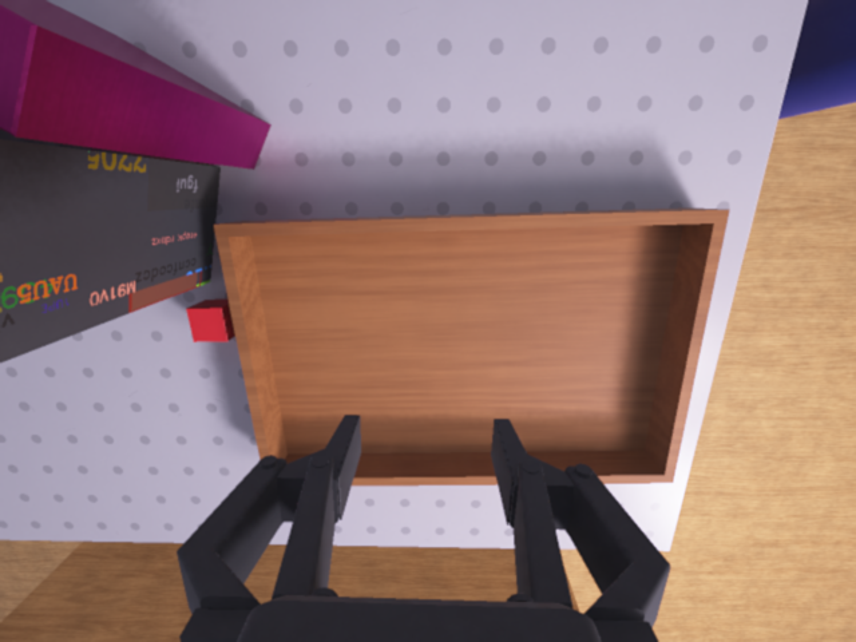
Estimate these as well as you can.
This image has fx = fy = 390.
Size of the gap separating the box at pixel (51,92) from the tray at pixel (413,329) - 3.3 centimetres
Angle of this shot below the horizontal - 72 deg
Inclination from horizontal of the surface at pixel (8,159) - 90 deg
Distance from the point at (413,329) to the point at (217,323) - 13.8 centimetres
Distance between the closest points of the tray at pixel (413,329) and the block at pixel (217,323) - 1.1 centimetres
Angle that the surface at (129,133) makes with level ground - 90 deg
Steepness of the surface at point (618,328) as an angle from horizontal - 0 deg
